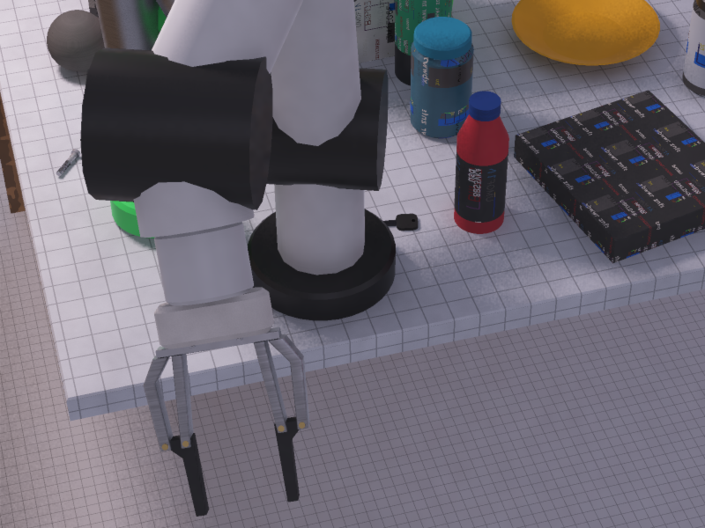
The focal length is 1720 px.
Is the camera more than 3.7 m away from the bolt at (69, 161)? True or false? Answer: False.
Which is the more distant of the bottle at (481, 166) and the plate at (586, 29)? Answer: The plate.
What distance separates the key at (404, 222) from the camera? Answer: 1.69 m.
